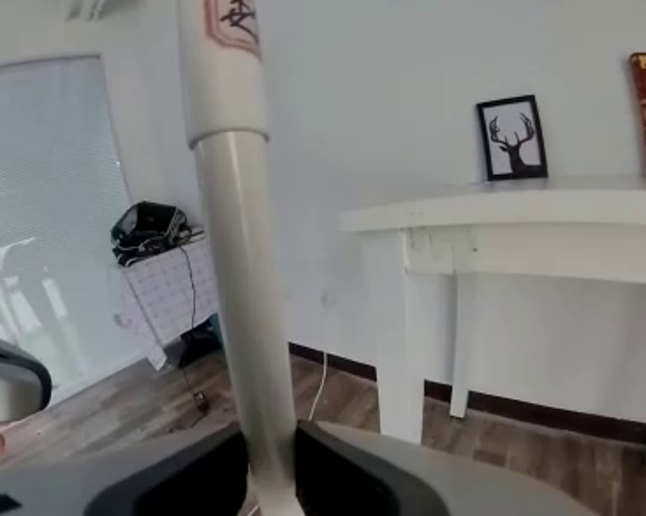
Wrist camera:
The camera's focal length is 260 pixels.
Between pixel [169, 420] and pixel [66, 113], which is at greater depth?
Pixel [66, 113].

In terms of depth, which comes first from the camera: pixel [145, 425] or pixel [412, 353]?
Pixel [412, 353].

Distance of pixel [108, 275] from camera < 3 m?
Yes.

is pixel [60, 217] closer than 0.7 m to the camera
No.

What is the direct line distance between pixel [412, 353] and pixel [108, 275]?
1.909 m.

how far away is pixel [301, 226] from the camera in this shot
1.095 m.

